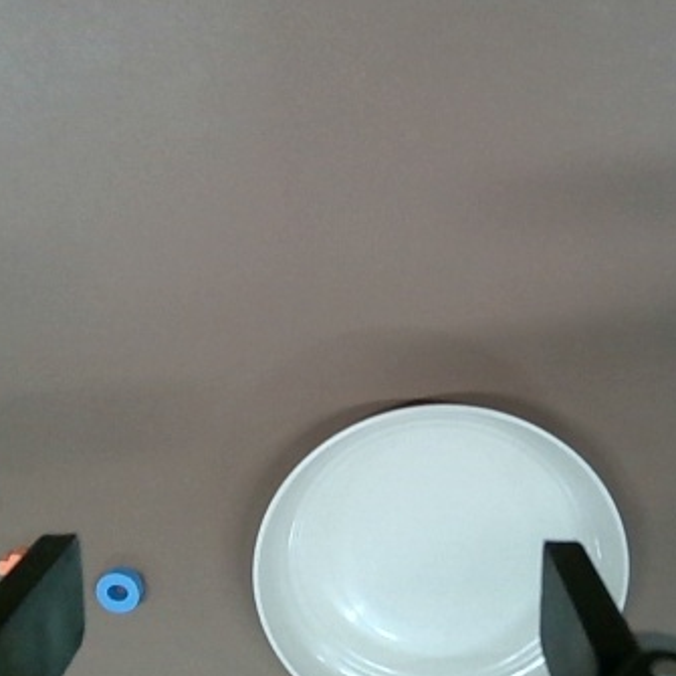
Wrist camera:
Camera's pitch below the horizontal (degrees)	73
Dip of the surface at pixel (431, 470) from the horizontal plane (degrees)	2
